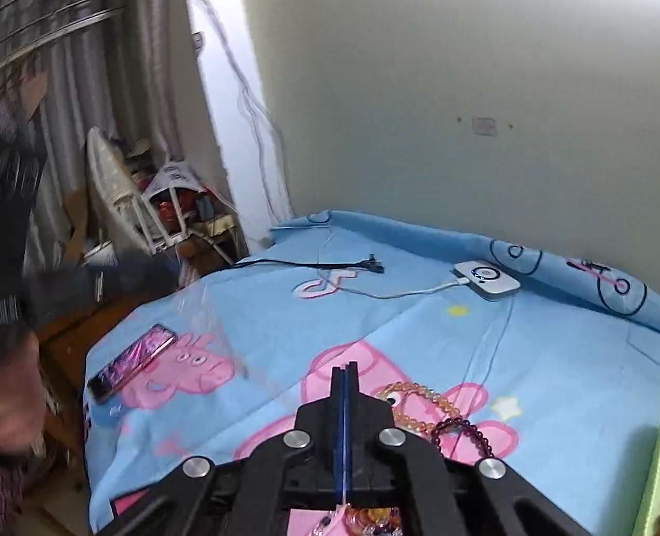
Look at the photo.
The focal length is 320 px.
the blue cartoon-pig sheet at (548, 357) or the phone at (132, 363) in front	blue cartoon-pig sheet
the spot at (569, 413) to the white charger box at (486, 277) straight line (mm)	226
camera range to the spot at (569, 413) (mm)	189
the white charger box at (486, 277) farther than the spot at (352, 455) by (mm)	318
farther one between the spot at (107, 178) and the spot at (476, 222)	spot at (107, 178)
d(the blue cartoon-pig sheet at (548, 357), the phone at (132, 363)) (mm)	523
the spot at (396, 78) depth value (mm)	424
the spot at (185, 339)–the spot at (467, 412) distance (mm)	375
